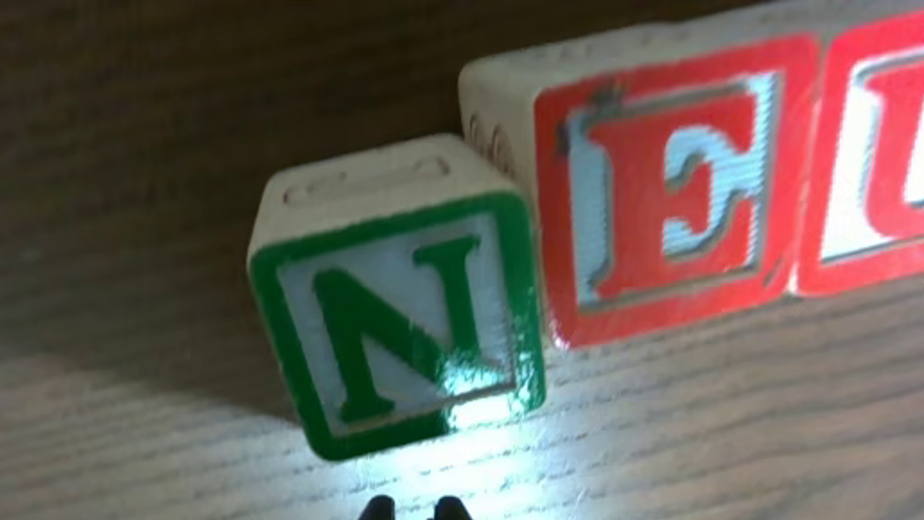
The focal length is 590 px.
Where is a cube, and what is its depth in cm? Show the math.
Location: (392, 262)
Opposite edges: (266, 327), (534, 260)
Size in pixels = √((534 − 266)² + (327 − 260)²) = 276 px
True size ≈ 2.8 cm
Distance = focal length × true size ÷ size in pixels = 590 × 2.8 ÷ 276 = 6.0 cm
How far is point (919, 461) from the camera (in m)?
0.14
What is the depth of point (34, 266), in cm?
8.4
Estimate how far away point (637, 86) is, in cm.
5.5
